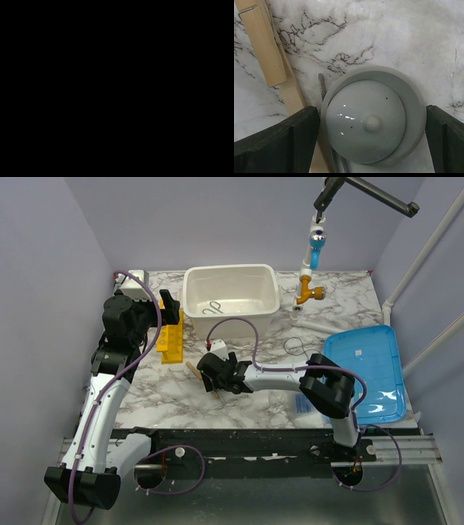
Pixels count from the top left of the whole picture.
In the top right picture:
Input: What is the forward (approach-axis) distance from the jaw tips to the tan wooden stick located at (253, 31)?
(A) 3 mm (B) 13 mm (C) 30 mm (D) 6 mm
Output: C
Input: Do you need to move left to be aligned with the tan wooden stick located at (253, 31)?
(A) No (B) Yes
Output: B
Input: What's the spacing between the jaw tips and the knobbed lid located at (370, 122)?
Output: 24 mm
